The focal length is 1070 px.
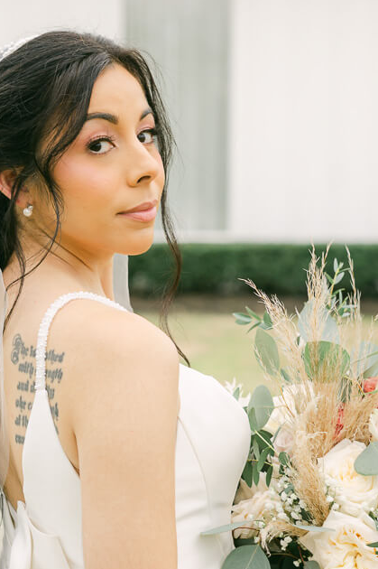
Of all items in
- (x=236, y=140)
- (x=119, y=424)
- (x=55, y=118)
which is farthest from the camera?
(x=236, y=140)

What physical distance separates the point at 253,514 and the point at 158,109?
33.0 inches

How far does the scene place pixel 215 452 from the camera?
1.82 meters

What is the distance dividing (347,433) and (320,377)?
108 mm

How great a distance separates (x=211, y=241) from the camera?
525 inches

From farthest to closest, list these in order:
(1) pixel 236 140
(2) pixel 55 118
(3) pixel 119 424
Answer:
(1) pixel 236 140 → (2) pixel 55 118 → (3) pixel 119 424

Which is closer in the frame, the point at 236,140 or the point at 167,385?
the point at 167,385

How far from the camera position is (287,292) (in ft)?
41.9

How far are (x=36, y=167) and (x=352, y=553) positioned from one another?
33.7 inches

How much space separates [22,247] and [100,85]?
1.13ft

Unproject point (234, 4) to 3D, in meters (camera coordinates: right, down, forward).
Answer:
(0.56, -3.49, 13.31)

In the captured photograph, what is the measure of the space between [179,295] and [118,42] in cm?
1062

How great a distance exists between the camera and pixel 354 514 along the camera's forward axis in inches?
72.0

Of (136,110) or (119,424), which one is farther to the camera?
(136,110)

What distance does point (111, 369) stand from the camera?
159 cm

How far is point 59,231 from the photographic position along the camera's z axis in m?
1.91

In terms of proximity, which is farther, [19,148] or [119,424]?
[19,148]

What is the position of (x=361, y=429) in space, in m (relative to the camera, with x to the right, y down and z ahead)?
(0.30, 0.25, 1.89)

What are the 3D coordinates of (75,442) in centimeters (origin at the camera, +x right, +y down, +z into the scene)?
(-18, 25, 169)

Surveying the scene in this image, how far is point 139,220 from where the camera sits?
1915 mm

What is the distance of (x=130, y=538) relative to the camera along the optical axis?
154 centimetres

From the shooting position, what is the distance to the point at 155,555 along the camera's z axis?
1.55 meters

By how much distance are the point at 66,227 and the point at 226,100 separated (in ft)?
39.2
